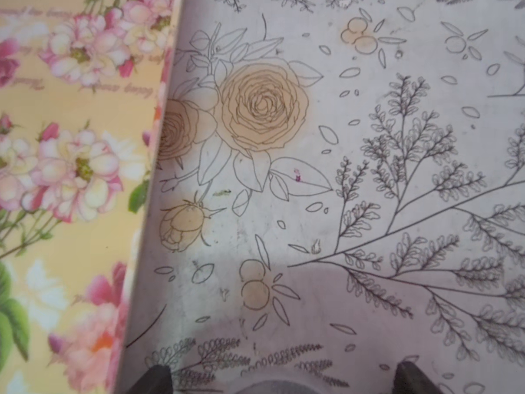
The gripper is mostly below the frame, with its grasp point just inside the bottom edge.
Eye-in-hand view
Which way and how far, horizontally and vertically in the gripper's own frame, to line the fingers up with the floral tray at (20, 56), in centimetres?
Go 11.9 centimetres to the left and 9.0 centimetres up.
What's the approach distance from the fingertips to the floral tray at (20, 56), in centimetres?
8.5 centimetres forward.
